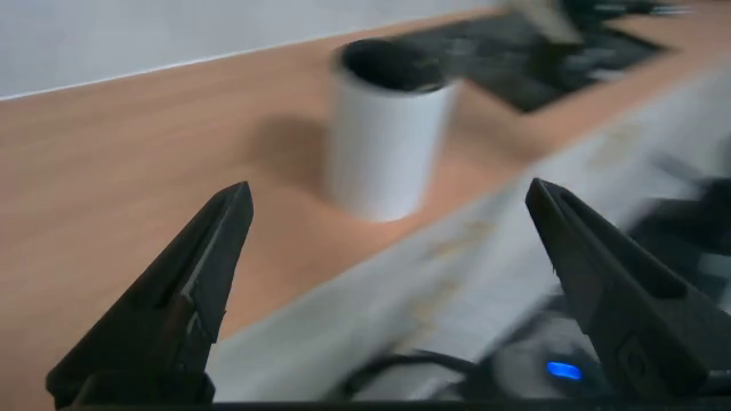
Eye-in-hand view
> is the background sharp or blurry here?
It's quite blurry, while the gripper fingers look sharper.
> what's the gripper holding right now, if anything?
Nothing, the jaws are open
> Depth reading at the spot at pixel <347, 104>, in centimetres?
41.3
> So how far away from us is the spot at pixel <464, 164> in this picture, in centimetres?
63.7
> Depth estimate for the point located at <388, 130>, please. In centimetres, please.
41.1
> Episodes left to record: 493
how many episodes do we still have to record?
There are 493 episodes left to record.
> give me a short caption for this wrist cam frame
White cylindrical container on a wooden surface
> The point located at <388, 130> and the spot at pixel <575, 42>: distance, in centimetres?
97.5
